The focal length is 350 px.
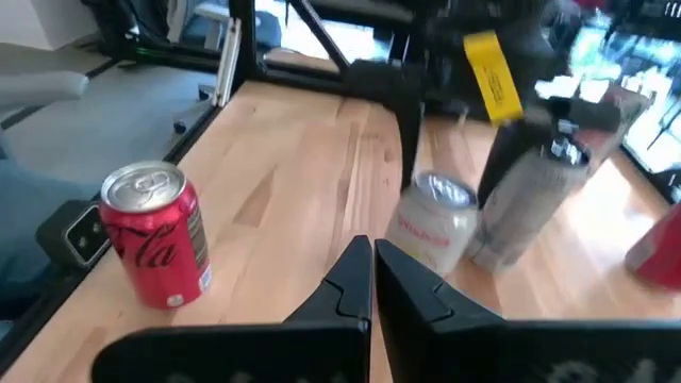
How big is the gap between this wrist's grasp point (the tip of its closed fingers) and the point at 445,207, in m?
0.16

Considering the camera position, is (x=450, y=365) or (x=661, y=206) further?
(x=661, y=206)

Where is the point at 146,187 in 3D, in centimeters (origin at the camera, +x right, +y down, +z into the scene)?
(-14.2, -0.3, 24.3)

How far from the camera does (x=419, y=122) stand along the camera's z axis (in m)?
0.26

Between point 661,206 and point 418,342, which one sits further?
point 661,206

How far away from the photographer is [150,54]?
2.175 ft

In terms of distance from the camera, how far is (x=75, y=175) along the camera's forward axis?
1.55 meters

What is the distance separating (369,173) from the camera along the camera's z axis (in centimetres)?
49.3

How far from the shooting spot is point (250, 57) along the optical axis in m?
0.63

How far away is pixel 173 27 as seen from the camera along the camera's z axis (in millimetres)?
1515

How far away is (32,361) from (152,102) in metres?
2.17

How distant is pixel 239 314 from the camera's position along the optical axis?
31.1cm

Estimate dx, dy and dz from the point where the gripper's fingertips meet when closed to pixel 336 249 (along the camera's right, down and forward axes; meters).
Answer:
(-0.021, 0.045, 0.274)

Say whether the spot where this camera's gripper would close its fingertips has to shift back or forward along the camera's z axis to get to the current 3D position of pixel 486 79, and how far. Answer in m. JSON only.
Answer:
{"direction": "forward", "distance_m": 0.083}

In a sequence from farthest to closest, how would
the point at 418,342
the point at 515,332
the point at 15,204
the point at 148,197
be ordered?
the point at 15,204 → the point at 148,197 → the point at 418,342 → the point at 515,332

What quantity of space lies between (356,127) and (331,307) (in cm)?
54.0

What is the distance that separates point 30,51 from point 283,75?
2.75 meters

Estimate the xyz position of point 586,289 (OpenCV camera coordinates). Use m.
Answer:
(0.272, 0.111, 0.388)

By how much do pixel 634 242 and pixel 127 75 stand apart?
108.71 inches

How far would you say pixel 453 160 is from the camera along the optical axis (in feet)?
1.81

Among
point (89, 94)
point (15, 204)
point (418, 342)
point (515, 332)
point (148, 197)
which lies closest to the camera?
point (515, 332)

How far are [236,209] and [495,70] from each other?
0.32 m

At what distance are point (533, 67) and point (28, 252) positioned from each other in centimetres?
66.5

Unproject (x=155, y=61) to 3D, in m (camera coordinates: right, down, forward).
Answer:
(-0.372, -0.255, 0.669)

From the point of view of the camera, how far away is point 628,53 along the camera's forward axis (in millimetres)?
2955

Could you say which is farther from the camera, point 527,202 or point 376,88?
point 527,202

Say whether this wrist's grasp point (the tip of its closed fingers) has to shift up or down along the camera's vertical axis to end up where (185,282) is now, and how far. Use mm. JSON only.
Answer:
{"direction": "down", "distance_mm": 56}
